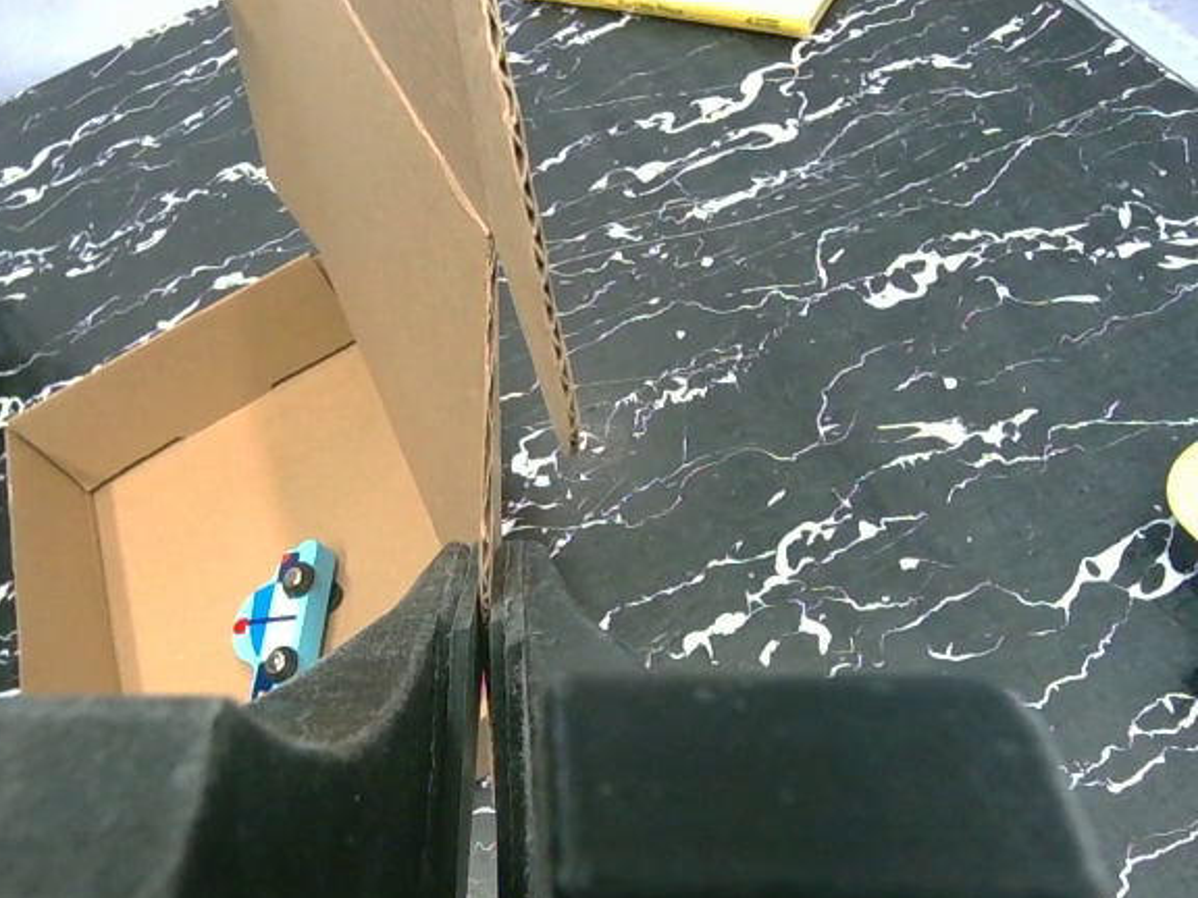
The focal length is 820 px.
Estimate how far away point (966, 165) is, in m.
0.421
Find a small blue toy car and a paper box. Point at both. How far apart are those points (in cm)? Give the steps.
Small blue toy car: pixel (279, 620), depth ≈ 36.2 cm
Paper box: pixel (321, 406), depth ≈ 44.7 cm
Offset in the image plane ≈ 10.1 cm
Depth offset = 44.7 − 36.2 = 8.5 cm
Distance = √(offset in the image plane² + depth offset²) = √(10.1² + 8.5²) = 13.2 cm
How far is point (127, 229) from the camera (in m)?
0.574
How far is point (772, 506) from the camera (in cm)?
35.7
